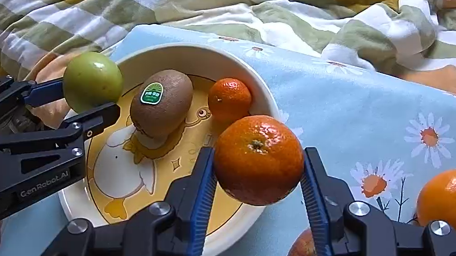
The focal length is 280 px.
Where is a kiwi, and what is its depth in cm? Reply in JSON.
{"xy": [161, 104], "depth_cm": 21.1}
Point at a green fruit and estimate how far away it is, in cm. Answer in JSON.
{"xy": [93, 78], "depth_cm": 18.5}
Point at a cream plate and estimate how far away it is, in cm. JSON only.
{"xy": [131, 172], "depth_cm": 21.4}
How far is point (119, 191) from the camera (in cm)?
20.4
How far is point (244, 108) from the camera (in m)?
0.22
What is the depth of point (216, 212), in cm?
19.1
